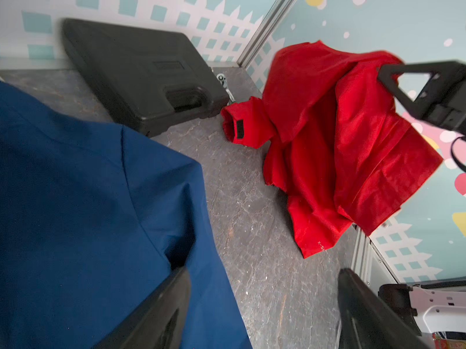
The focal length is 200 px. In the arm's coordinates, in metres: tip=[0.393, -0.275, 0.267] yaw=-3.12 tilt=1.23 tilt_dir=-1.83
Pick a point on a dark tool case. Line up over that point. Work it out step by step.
Dark tool case: at (148, 75)
Where the gripper would land: (142, 313)
Offset right in the image ≈ -0.116 m, after correcting for the viewing angle (in raw pixels, the point is right of the landing spot)
Offset up in the image ≈ 0.312 m
Image right, in the arm's axes = (cos(yaw), sin(yaw)) = (cos(-3.12), sin(-3.12)) = (-1.000, -0.022)
Image up, in the arm's axes = (-sin(yaw), cos(yaw)) = (0.022, -1.000)
Move = offset right · image right + offset up · image up = -0.116 · (-1.000, -0.022) + 0.312 · (0.022, -1.000) = (0.123, -0.309) m
New position = tip + move = (0.393, -0.275) + (0.123, -0.309) = (0.516, -0.584) m
Length of the move = √(0.123² + (-0.309)²) = 0.333 m
Lined up to begin with (within 0.02 m)? 0.333 ≥ 0.02, so no
